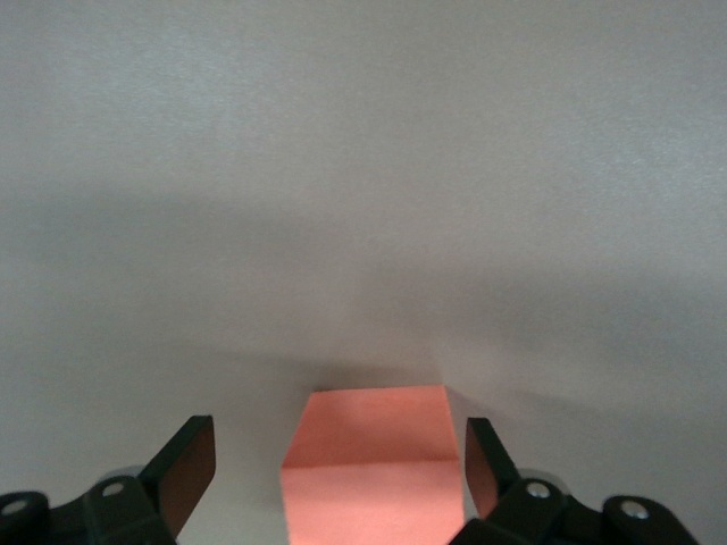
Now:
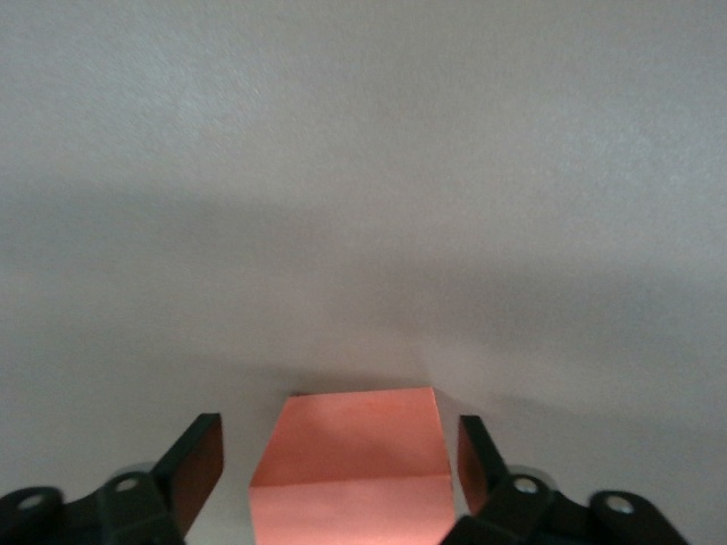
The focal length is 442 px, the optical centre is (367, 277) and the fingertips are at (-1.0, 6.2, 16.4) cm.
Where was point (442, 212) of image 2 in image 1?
[453, 226]
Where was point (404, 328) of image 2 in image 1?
[418, 330]
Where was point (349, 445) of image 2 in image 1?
[368, 434]
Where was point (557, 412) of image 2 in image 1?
[559, 410]
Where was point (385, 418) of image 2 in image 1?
[401, 411]
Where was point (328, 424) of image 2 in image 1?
[349, 415]
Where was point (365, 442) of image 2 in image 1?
[382, 431]
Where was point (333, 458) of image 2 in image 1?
[354, 445]
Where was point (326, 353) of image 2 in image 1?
[346, 352]
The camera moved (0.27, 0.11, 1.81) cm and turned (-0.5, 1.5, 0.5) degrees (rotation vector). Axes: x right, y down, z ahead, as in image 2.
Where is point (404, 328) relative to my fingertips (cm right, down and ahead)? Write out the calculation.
Match in image 1: (418, 330)
Lens distortion: small
With the camera's turn undone = (418, 330) rotated by (0.5, -1.5, -0.5) degrees = (407, 326)
Shift in x = 407 - 404 = 3 px, too small to triangulate
Depth by eye ≈ 18.2 cm
Right of the camera = (x - centre x) · depth / focal length = (404 - 367) · 18.2 / 442 = 1.5 cm
Down from the camera = (y - centre y) · depth / focal length = (328 - 277) · 18.2 / 442 = 2.1 cm
From the fingertips = (right, down, depth) - fingertips = (1.5, 2.1, 18.2) - (-1.0, 6.2, 16.4) = (2.5, -4.1, 1.8) cm
Would closing now pinch that exact spot? no
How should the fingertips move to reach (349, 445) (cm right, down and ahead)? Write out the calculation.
Match in image 1: (368, 434)
Lens distortion: small
With the camera's turn undone = (368, 434) rotated by (0.5, -1.5, -0.5) degrees = (358, 430)
Shift in y = 430 - 445 = -15 px
Pixels from centre = 430 - 277 = 153 px
Depth = (focal length · move down - pixels from centre · move ahead) / shift = (442 · 0.11 - 153 · 1.81) / (-15) = (48.62 - 276.93) / (-15) = -228.31 / (-15) = 15.2 cm
Right of the camera = (x - centre x) · depth / focal length = (349 - 367) · 15.2 / 442 = -0.6 cm
Down from the camera = (y - centre y) · depth / focal length = (445 - 277) · 15.2 / 442 = 5.8 cm
From the fingertips = (right, down, depth) - fingertips = (-0.6, 5.8, 15.2) - (-1.0, 6.2, 16.4) = (0.4, -0.4, -1.2) cm
Would closing now pinch that exact spot? yes
